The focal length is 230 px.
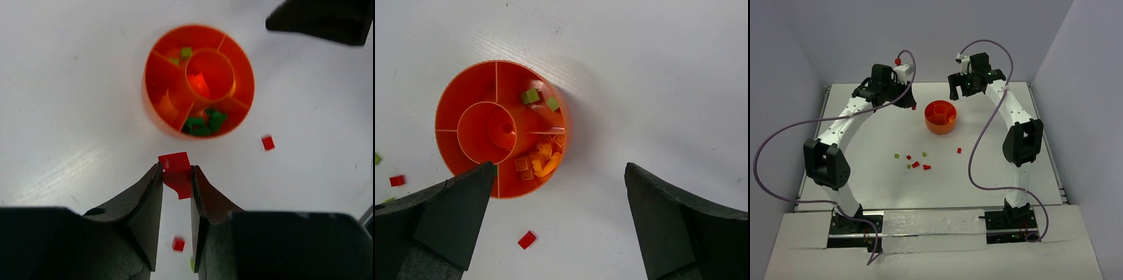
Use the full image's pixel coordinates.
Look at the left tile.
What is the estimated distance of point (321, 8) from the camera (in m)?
0.172

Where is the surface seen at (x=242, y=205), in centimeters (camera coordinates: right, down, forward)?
(9.9, 11.3, 40.1)

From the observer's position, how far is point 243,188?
40.3cm

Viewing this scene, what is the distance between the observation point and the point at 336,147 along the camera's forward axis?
1.524 ft

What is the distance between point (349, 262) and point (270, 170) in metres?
0.414

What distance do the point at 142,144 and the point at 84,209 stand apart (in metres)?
0.128

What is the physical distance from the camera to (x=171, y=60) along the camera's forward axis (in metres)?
0.331

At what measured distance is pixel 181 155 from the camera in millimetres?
145

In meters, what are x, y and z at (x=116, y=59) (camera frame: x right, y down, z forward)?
(-0.108, -0.128, 0.354)

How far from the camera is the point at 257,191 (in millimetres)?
411

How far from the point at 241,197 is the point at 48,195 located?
0.304 metres

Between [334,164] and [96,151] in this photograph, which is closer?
[96,151]

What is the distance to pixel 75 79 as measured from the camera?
0.336 meters

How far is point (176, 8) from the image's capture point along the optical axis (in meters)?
0.384

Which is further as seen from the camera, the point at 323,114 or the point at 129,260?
the point at 323,114

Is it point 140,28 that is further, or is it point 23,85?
point 140,28
